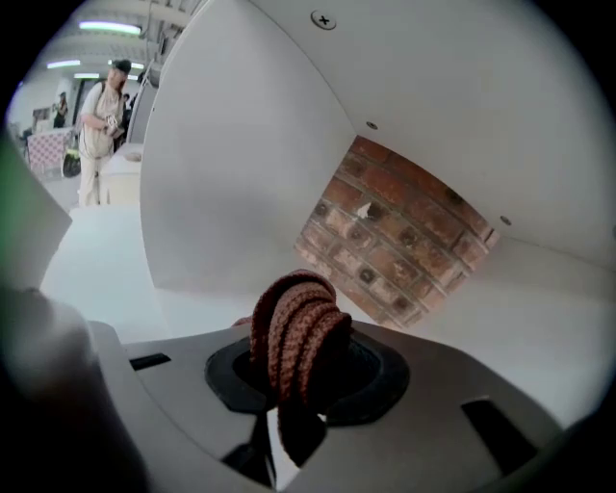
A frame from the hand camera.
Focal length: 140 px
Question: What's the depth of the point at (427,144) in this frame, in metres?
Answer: 0.102 m

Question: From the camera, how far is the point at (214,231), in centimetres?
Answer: 12.3 cm

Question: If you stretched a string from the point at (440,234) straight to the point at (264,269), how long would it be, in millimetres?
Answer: 313 mm

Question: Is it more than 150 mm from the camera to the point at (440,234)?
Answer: Yes

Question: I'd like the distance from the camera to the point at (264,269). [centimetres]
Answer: 20.4 cm

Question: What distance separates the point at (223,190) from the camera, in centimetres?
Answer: 10.5 cm

